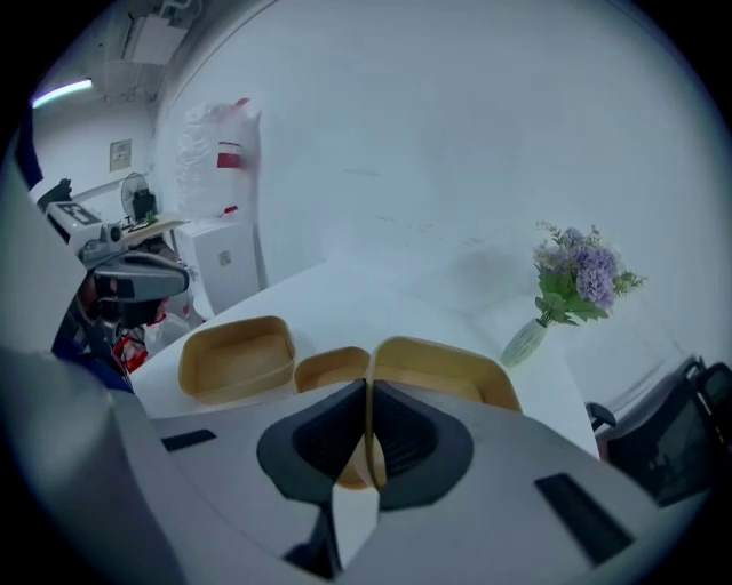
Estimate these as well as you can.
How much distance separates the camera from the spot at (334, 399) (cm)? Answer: approximately 8.2 cm
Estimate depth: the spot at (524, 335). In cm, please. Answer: approximately 29.0 cm
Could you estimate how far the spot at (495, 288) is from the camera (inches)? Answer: approximately 16.3 in
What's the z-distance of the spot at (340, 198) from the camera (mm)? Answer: approximately 485 mm
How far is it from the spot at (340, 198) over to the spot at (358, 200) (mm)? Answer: approximately 65 mm
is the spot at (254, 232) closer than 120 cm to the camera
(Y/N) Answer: Y
